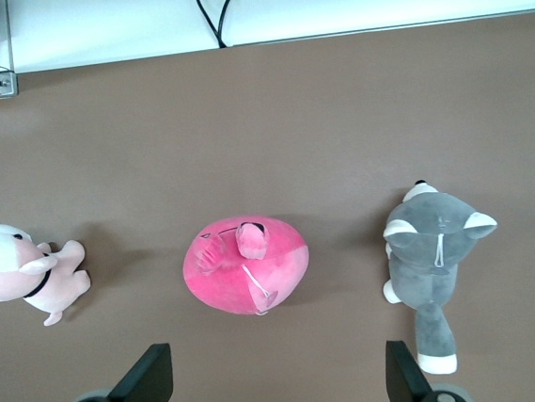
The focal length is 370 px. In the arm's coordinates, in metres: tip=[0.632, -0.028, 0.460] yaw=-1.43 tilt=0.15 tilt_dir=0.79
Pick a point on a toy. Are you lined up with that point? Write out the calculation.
Toy: pixel (433, 229)
Spot straight below the gripper: (319, 252)
Offset right in the picture ≈ 0.151 m
Offset up in the picture ≈ 0.043 m
Picture right, in the arm's axes = (cos(yaw), sin(yaw)) = (cos(-1.43), sin(-1.43)) = (0.140, -0.990)
Picture up, in the arm's axes = (-sin(yaw), cos(yaw)) = (0.990, 0.140)
Move = offset right · picture right + offset up · picture up = 0.151 · (0.140, -0.990) + 0.043 · (0.990, 0.140) = (0.064, -0.143) m
New position = tip + move = (0.632, -0.028) + (0.064, -0.143) = (0.696, -0.171) m
Length of the move = √(0.064² + (-0.143)²) = 0.157 m
Lined up (within 0.02 m)? 0.157 ≥ 0.02, so no
